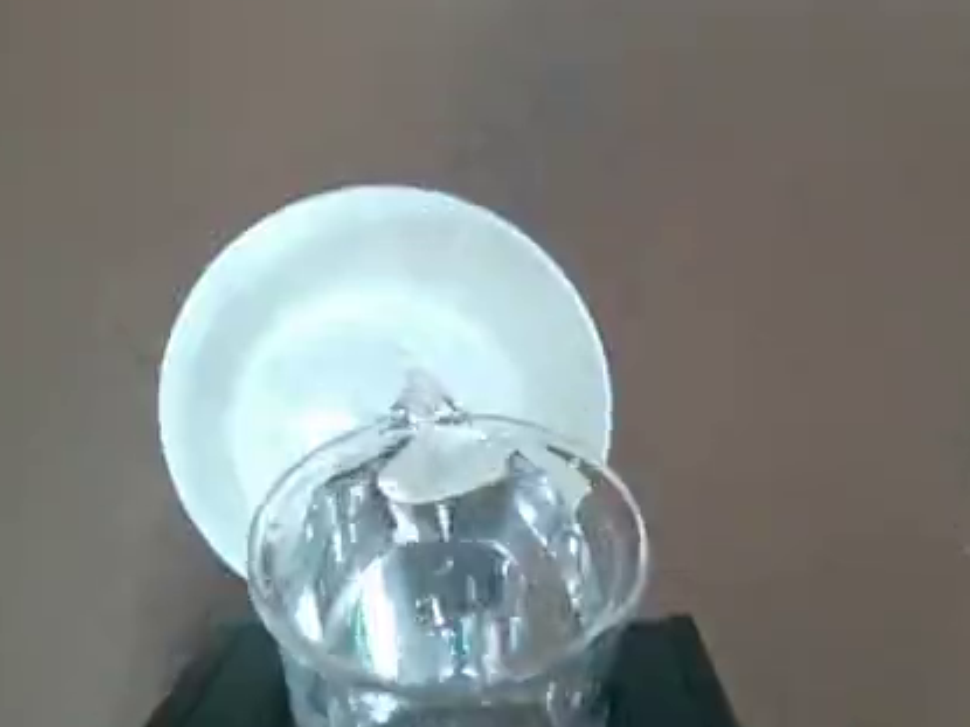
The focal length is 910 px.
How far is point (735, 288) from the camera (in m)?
0.32
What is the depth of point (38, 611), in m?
0.25
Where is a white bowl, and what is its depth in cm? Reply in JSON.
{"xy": [305, 368], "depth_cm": 26.7}
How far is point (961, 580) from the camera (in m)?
0.32
